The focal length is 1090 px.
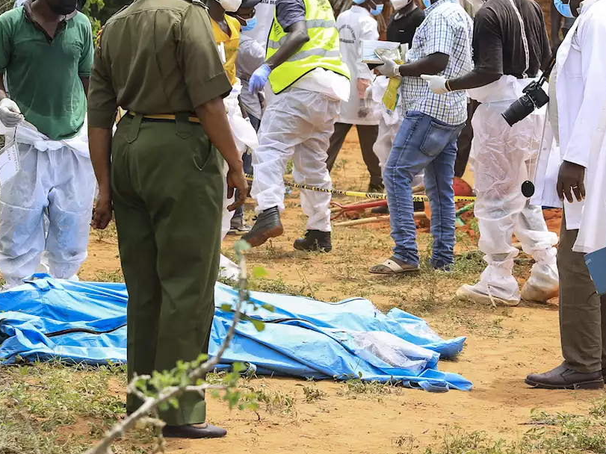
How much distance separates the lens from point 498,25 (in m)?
7.19

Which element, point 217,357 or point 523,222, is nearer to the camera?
point 217,357

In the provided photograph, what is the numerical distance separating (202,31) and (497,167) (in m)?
3.39

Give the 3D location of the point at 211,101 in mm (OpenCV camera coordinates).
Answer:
(-373, -516, 4479)

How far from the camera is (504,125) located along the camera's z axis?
730 centimetres

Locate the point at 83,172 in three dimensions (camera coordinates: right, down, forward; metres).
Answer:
(-1.34, -0.33, 6.74)

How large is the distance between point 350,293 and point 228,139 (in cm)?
353

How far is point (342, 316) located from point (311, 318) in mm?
263

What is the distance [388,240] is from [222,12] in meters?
2.98

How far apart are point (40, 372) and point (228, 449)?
1.29 meters

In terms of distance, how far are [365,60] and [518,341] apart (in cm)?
312

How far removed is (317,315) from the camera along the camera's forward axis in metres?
6.47

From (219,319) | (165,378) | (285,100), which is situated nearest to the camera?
(165,378)

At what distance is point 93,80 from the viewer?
4.78m

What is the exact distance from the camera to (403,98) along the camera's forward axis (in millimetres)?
8736

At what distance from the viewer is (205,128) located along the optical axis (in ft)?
14.9

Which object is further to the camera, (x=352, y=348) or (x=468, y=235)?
(x=468, y=235)

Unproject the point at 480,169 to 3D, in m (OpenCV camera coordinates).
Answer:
(1.22, -0.40, 7.45)

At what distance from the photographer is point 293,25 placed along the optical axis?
857cm

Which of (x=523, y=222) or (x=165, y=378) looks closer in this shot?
(x=165, y=378)

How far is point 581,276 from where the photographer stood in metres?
5.53

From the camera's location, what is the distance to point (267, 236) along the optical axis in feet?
27.5

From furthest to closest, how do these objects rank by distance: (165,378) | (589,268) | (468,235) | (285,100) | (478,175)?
(468,235) > (285,100) > (478,175) > (589,268) > (165,378)
